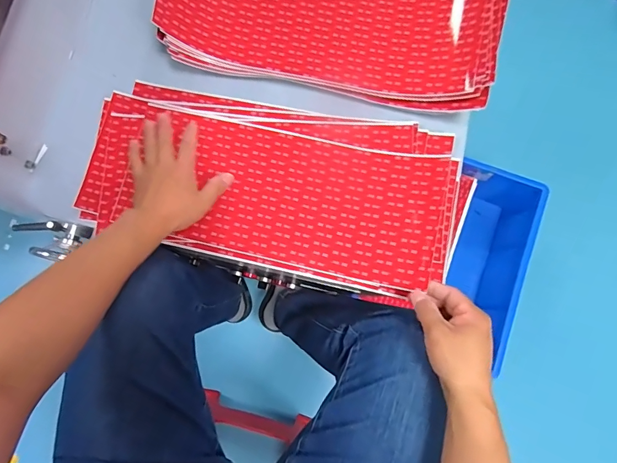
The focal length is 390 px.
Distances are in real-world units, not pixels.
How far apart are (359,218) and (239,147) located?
0.192 m

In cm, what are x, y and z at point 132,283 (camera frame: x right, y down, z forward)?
(-20.9, 6.1, 44.8)

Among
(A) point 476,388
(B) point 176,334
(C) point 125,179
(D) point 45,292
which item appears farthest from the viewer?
(C) point 125,179

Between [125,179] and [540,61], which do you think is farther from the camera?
[540,61]

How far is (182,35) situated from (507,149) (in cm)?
151.8

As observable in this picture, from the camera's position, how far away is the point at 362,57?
0.557 m

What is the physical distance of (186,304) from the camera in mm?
490

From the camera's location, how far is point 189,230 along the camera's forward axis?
51.8 centimetres

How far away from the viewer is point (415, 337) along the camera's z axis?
1.629ft

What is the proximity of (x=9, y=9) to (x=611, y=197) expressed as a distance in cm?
221.3

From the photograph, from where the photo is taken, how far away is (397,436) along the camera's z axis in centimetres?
45.9

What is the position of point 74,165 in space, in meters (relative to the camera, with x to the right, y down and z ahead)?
(-0.403, -0.113, 0.639)

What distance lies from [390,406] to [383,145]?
0.333 m

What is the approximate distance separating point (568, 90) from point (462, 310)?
1.473 meters

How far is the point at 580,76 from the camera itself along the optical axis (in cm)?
154.9

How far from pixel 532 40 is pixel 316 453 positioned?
167.3cm

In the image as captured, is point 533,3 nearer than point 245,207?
No

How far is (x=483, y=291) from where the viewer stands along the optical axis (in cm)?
110.4

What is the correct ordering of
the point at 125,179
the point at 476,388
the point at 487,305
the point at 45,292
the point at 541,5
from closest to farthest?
1. the point at 45,292
2. the point at 476,388
3. the point at 125,179
4. the point at 487,305
5. the point at 541,5

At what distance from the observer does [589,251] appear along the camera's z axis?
2.086 meters

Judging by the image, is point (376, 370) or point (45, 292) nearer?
point (45, 292)

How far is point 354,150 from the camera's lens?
0.555 m

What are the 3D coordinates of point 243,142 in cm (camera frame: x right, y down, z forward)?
(-9.3, -12.5, 54.6)
